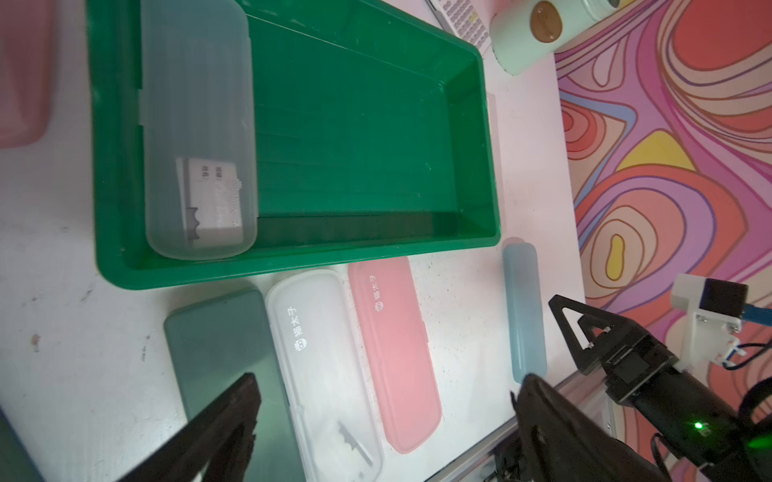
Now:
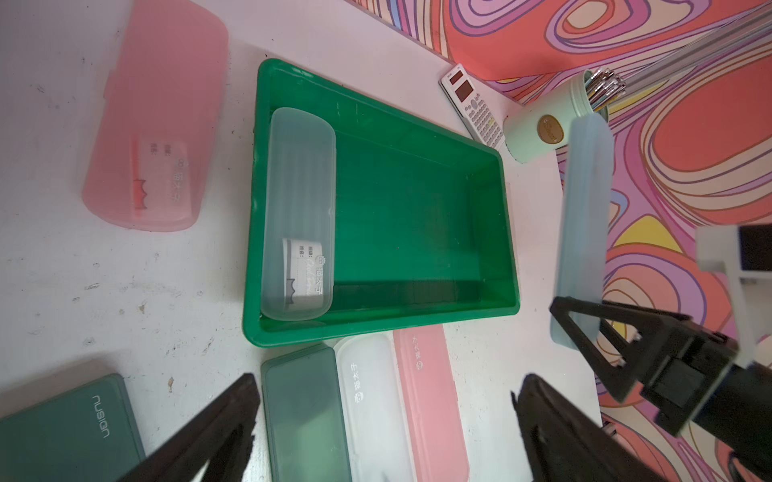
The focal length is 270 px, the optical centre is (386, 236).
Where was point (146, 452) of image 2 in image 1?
[11, 422]
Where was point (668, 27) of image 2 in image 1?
out of view
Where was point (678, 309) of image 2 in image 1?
[682, 239]
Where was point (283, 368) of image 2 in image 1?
[193, 315]
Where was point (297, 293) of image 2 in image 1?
[203, 225]
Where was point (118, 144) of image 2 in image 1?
out of view
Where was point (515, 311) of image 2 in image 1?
[495, 241]
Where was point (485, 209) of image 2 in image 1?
[462, 126]
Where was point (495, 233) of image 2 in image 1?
[474, 154]
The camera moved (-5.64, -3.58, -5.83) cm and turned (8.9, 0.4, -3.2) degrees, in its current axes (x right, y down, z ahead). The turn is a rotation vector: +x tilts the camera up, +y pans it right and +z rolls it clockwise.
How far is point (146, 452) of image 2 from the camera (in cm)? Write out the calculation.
Same point in image 1: (11, 422)
Lens distortion: small, but non-square pixels can throw off triangulation
Depth ~ 20.7 cm
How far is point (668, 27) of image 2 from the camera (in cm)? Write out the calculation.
Same point in image 1: out of view, so can't triangulate
Depth ~ 51.5 cm
